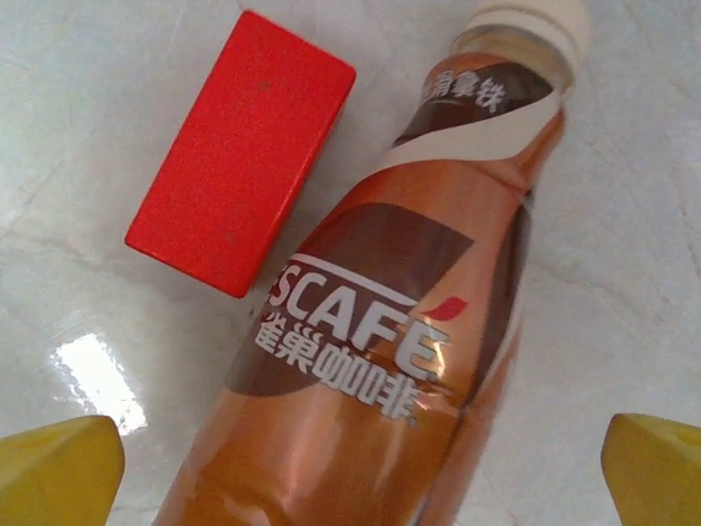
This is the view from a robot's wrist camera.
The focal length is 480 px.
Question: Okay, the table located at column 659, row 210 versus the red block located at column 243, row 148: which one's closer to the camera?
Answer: The red block.

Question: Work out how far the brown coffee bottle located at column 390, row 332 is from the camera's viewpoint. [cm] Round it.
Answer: Approximately 9 cm.

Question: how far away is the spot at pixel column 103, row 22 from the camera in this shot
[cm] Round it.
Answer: Approximately 13 cm.

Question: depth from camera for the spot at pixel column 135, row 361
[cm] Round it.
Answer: Approximately 13 cm.

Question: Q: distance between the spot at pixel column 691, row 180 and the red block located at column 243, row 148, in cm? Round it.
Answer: Approximately 14 cm.

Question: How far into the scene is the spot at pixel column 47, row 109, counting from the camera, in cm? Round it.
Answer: Approximately 13 cm.

